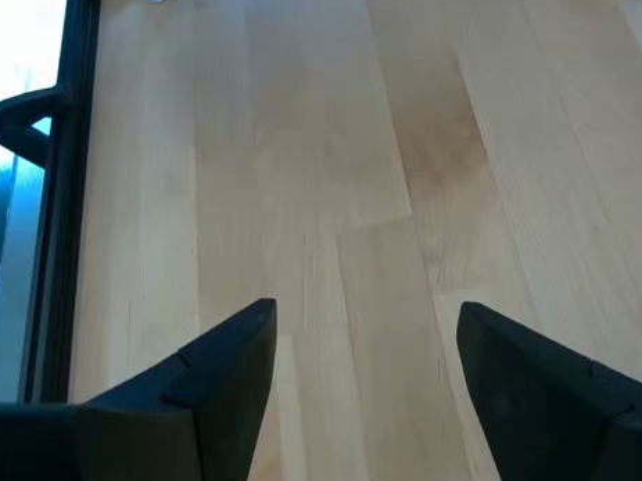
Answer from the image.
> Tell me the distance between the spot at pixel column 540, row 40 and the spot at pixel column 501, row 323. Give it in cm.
around 24.2 cm
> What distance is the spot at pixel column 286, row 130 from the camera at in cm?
around 30.5 cm
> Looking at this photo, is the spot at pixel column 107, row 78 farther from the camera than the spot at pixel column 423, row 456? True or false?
true
